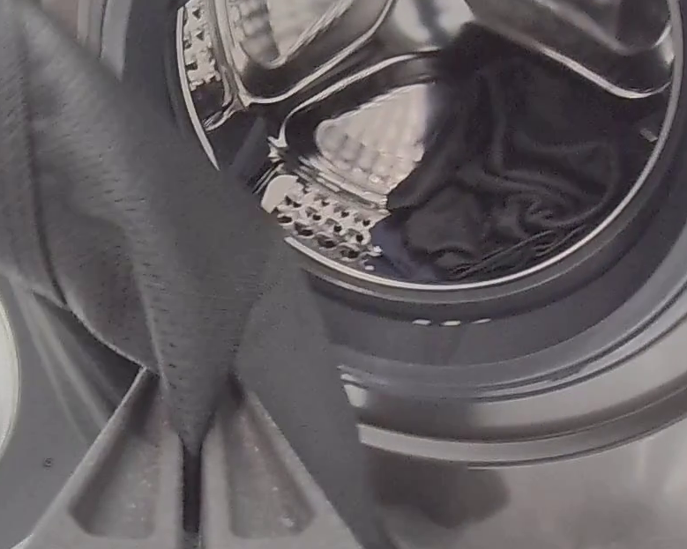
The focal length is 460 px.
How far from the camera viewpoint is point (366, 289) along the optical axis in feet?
1.133

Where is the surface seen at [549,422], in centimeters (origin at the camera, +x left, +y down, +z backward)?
(-12.7, 9.3, -29.0)

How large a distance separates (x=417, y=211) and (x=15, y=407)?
32.8 centimetres

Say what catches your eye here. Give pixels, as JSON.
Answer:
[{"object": "cloth", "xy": [106, 201]}]

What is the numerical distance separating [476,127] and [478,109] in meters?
0.015

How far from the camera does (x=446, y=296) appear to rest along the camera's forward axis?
1.087ft

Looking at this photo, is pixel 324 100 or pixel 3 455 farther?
pixel 324 100

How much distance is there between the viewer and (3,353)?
251 millimetres

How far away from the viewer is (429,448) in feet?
1.111

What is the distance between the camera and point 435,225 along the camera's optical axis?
0.359m

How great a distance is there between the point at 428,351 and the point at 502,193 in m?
0.113

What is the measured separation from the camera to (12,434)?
0.905 feet

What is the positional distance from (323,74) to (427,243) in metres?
0.242

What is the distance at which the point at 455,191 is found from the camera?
350mm

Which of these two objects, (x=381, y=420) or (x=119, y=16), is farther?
(x=381, y=420)

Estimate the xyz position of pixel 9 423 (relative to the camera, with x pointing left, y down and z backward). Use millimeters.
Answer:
(216, 121, -269)

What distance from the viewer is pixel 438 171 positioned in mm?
356
